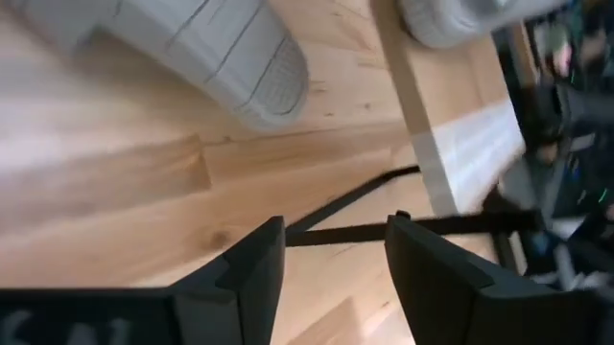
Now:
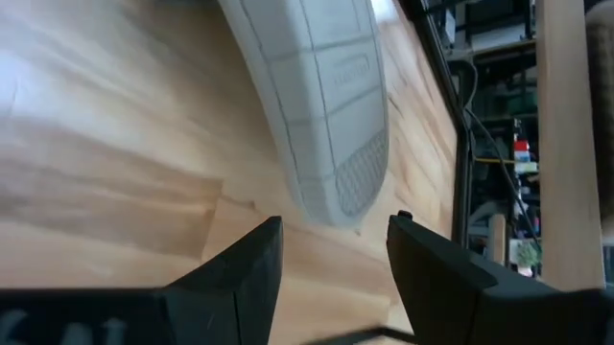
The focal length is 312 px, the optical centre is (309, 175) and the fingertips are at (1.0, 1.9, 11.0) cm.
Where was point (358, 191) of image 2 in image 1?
[284, 94]
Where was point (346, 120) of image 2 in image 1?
[243, 52]
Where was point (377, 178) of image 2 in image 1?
[299, 74]
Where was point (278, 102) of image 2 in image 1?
[187, 72]
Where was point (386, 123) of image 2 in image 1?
[285, 29]
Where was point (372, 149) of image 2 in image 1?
[282, 58]
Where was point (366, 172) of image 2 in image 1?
[285, 77]
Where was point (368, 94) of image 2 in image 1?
[252, 20]
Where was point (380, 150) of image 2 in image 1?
[290, 53]
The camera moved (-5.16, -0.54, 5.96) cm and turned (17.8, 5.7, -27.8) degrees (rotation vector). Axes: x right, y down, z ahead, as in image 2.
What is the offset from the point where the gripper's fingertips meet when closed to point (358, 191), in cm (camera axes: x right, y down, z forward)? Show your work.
In image 1: (284, 94)
Lens distortion: small
Corrected for the turn = (284, 94) rotated by (-17.8, -5.7, 27.8) degrees = (272, 179)
Shift in x = 272 - 358 = -86 px
Pixels from centre = 272 - 309 = -37 px
Depth = (focal length * move right - pixels from centre * move ahead) / shift = (312 * (-5.16) - (-37) * 5.96) / (-86) = (-1609.92 - (-220.52)) / (-86) = -1389.4 / (-86) = 16.2 cm
Right of the camera = (x - centre x) * depth / focal length = (358 - 309) * 16.2 / 312 = 2.5 cm
Down from the camera = (y - centre y) * depth / focal length = (191 - 175) * 16.2 / 312 = 0.8 cm
From the fingertips = (right, down, depth) - fingertips = (2.5, 0.8, 16.2) - (1.0, 1.9, 11.0) = (1.5, -1.1, 5.2) cm
Would closing now pinch that exact spot? no
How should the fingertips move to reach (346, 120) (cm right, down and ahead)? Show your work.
In image 1: (243, 52)
Lens distortion: small
Corrected for the turn = (243, 52) rotated by (-17.8, -5.7, 27.8) degrees = (257, 128)
Shift in x = 257 - 346 = -89 px
Pixels from centre = 257 - 309 = -52 px
Depth = (focal length * move right - pixels from centre * move ahead) / shift = (312 * (-5.16) - (-52) * 5.96) / (-89) = (-1609.92 - (-309.92)) / (-89) = -1300 / (-89) = 14.6 cm
Right of the camera = (x - centre x) * depth / focal length = (346 - 309) * 14.6 / 312 = 1.7 cm
Down from the camera = (y - centre y) * depth / focal length = (120 - 175) * 14.6 / 312 = -2.6 cm
From the fingertips = (right, down, depth) - fingertips = (1.7, -2.6, 14.6) - (1.0, 1.9, 11.0) = (0.7, -4.5, 3.6) cm
Would closing now pinch that exact spot? no
